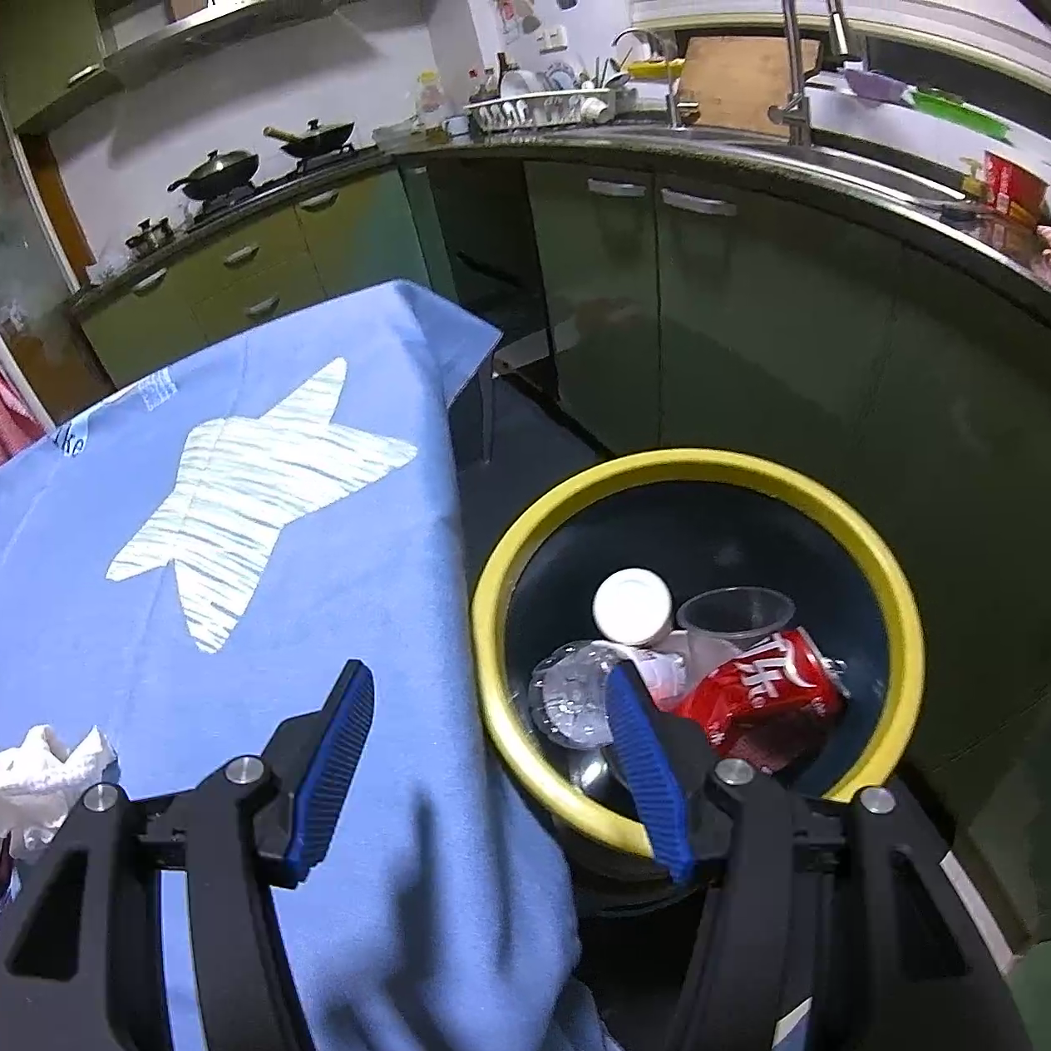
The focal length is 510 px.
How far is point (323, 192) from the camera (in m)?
1.382
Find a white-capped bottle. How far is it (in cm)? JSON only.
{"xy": [632, 608], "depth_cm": 29.5}
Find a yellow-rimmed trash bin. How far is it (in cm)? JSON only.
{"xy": [902, 599], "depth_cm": 19.6}
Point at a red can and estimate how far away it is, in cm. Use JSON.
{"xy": [769, 691], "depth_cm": 22.3}
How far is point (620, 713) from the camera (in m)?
0.108
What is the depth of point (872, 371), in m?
0.439
